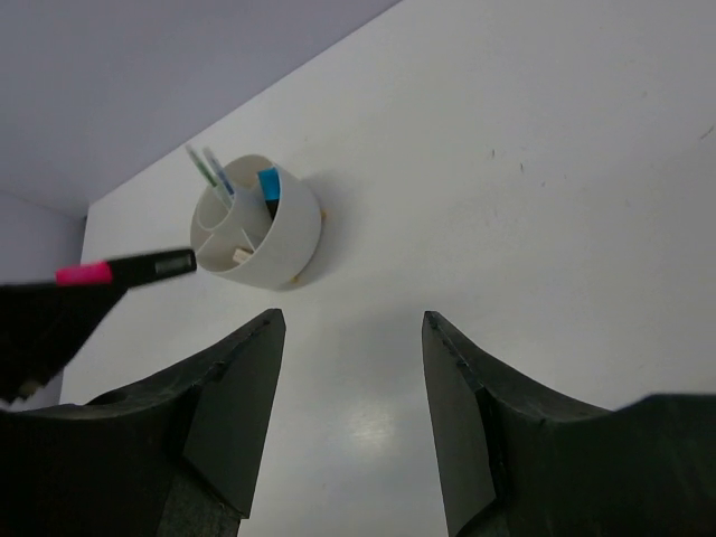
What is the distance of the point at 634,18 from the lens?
42.0 centimetres

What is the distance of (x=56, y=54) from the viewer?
59.5cm

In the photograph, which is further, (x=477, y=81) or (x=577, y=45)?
(x=477, y=81)

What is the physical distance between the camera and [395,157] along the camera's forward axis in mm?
524

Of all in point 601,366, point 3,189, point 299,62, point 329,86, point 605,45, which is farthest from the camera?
point 3,189

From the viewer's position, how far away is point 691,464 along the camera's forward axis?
3.1cm

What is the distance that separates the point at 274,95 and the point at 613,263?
544mm

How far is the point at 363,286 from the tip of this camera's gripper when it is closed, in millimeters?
343

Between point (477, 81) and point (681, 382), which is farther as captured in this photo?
point (477, 81)

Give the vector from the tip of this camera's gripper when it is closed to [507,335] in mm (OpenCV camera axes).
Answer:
(132, 44, 246)

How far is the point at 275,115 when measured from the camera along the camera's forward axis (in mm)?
668

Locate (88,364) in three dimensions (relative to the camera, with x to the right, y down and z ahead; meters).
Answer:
(-0.473, 0.168, 0.738)

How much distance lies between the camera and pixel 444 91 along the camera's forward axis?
1.685 ft

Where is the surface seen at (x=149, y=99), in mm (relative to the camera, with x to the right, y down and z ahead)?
(-343, -261, 684)

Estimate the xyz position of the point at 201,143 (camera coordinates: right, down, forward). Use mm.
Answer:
(-286, -209, 753)

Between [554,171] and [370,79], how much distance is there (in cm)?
28.9

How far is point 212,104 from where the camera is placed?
28.08 inches

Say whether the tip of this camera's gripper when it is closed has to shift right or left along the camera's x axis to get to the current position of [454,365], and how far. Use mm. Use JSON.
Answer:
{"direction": "right", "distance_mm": 25}

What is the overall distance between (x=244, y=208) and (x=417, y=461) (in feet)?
1.020

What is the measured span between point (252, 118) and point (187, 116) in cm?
12.1

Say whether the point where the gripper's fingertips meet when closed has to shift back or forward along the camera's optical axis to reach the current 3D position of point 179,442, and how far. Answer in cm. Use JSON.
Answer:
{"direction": "back", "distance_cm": 7.8}

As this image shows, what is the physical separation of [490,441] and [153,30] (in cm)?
69.3

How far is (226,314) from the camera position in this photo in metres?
0.595

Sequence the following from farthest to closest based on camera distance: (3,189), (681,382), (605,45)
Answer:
(3,189) → (605,45) → (681,382)

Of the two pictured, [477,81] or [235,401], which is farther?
[477,81]

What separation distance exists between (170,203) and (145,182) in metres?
0.110

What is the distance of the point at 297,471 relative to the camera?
466mm
